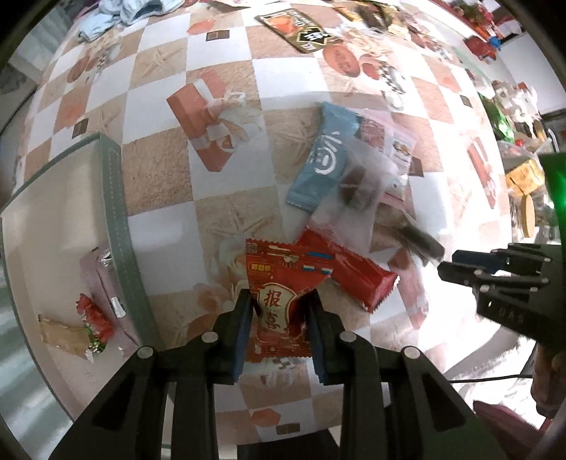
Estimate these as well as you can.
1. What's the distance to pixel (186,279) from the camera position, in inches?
I'd estimate 6 in.
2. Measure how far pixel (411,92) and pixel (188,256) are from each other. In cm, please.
Straight line: 28 cm.
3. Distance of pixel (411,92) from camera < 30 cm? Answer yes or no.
yes
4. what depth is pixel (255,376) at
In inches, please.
Pixel (255,376) sits about 6 in away.
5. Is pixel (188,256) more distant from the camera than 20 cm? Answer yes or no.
no
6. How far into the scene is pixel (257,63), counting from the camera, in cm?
It's about 15 cm away.
